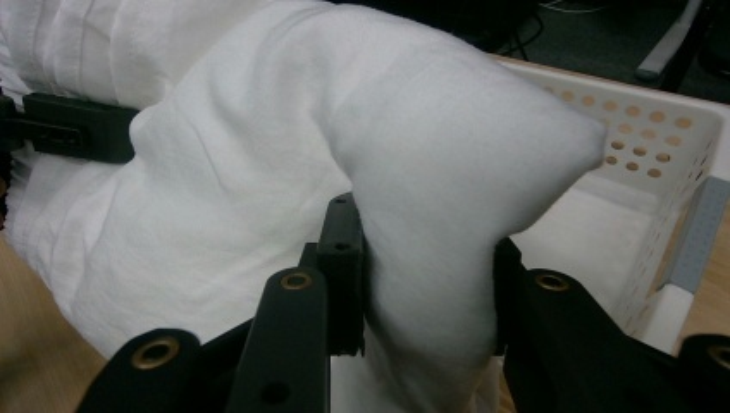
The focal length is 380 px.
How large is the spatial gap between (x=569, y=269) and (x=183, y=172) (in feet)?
0.851

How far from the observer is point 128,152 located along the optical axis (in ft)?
0.520

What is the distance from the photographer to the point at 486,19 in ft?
5.334

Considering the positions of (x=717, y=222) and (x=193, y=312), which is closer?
(x=193, y=312)

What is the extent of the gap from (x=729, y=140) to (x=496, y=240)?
0.787 feet

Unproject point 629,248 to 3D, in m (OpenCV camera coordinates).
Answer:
(0.194, 0.031, 0.272)

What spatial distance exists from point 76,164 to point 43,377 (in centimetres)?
23.9

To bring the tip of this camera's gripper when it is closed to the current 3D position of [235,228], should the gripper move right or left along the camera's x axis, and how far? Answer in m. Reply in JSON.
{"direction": "left", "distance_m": 0.047}

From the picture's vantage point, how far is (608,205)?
298 mm

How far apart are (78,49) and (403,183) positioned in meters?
0.135

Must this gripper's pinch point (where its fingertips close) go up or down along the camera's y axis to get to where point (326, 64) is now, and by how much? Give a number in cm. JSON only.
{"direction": "up", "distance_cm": 4.0}

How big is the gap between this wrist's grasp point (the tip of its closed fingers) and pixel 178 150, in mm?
88

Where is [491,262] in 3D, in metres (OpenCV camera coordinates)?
(0.025, 0.011, 0.075)

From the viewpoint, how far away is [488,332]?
78 mm

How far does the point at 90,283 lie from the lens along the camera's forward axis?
0.149 metres

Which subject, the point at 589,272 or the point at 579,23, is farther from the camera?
the point at 579,23

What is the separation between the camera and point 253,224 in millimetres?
108

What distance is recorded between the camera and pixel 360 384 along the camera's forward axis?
0.088 meters

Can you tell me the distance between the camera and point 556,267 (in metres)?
0.273

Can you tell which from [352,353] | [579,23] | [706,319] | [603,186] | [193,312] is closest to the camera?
[352,353]

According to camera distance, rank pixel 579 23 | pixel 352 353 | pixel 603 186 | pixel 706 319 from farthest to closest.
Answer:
1. pixel 579 23
2. pixel 603 186
3. pixel 706 319
4. pixel 352 353

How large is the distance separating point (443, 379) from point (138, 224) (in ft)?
0.408

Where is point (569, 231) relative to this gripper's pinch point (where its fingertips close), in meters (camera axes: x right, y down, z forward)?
(0.150, 0.013, 0.177)

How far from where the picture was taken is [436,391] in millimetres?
84

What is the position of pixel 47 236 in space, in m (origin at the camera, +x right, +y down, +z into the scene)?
(-0.136, 0.013, 0.159)

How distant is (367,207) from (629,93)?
0.882 feet

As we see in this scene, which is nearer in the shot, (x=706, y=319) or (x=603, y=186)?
(x=706, y=319)
